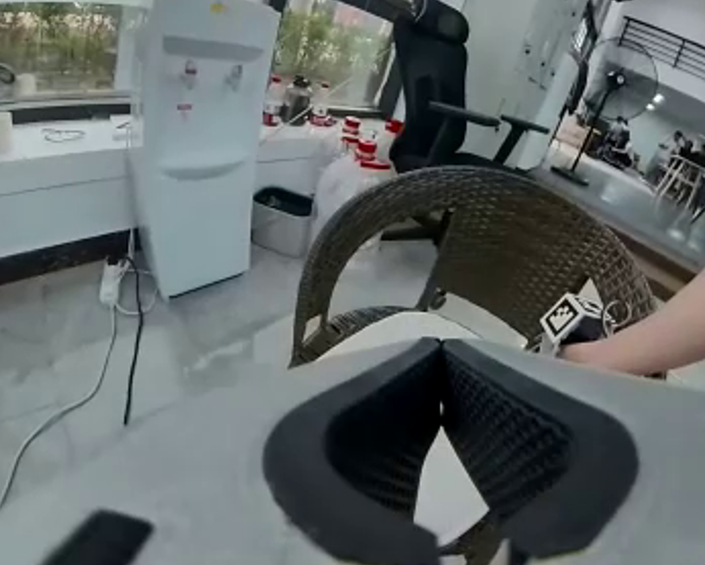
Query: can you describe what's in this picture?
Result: it's a tilted indoor view past a black gripper, with a brown wicker chair, a white water dispenser, a black office chair and part of someone's arm reaching in on the right.
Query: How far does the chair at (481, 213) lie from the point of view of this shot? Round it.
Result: The camera is 55 cm from the chair at (481, 213).
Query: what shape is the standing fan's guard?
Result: the fan's guard is round.
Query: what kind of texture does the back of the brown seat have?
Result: it has a woven, wicker-like texture.
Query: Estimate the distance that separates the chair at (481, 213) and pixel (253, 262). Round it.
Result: Close to 93 cm.
